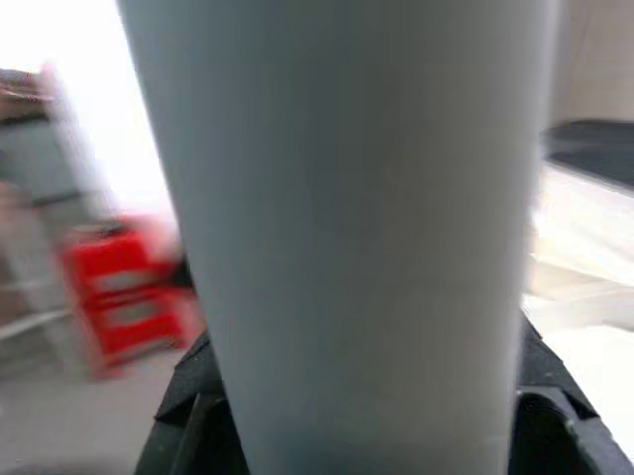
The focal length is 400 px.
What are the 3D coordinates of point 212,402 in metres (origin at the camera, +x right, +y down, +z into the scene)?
(-0.016, 0.026, 0.061)

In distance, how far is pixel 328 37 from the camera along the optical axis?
1.69 inches

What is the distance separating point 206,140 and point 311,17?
19 millimetres

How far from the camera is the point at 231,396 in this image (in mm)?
63

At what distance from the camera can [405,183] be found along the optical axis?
0.156ft

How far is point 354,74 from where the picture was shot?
4.4 cm

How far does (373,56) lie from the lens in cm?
4.4

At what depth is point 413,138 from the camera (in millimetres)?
46

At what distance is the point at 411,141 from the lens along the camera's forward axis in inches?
1.83

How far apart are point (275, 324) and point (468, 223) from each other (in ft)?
0.094

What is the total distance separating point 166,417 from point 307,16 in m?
0.060

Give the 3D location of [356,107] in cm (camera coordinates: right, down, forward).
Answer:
(0.4, -1.4, 4.5)

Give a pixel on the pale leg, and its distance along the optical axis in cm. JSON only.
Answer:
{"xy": [348, 238], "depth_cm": 4.9}

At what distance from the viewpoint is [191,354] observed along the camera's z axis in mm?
77
